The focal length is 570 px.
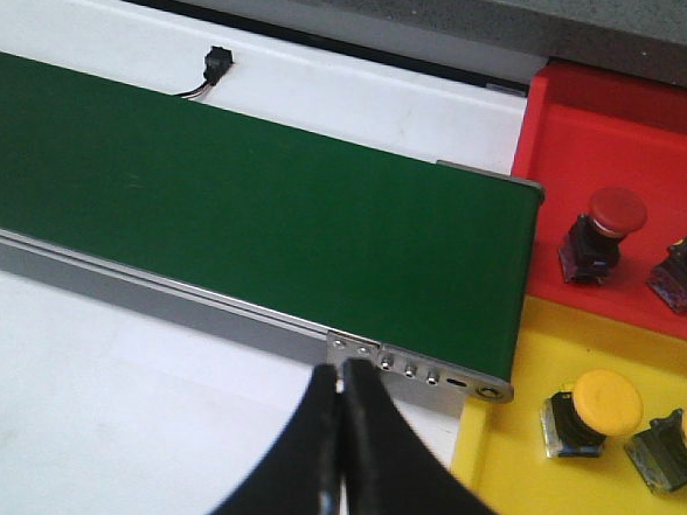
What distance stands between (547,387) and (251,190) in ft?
0.798

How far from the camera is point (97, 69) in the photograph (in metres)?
0.563

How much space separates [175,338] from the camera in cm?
41.3

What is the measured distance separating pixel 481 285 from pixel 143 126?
271mm

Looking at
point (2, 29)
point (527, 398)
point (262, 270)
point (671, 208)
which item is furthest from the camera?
point (2, 29)

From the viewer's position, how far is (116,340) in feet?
1.348

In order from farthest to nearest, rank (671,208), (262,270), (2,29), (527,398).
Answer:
(2,29) > (671,208) > (527,398) > (262,270)

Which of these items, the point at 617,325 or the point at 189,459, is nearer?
the point at 189,459

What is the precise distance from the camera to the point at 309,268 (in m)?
0.367

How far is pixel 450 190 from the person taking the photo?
0.402m

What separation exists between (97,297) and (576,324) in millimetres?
346

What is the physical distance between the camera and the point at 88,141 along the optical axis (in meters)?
0.421

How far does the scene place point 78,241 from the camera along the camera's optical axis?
37.3cm

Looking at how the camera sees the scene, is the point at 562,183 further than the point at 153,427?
Yes

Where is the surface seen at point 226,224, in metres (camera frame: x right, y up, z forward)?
(-0.078, 0.022, 0.383)

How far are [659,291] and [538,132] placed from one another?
0.160 m

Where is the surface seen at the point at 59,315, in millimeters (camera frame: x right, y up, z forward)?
(-207, -42, 421)

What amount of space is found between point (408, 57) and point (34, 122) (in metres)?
0.339

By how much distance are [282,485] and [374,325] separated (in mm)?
276

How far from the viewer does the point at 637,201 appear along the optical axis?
386mm

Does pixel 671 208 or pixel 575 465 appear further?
pixel 671 208

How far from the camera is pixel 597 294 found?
433 mm

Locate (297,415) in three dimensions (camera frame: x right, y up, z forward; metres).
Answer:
(-0.007, -0.025, 0.091)
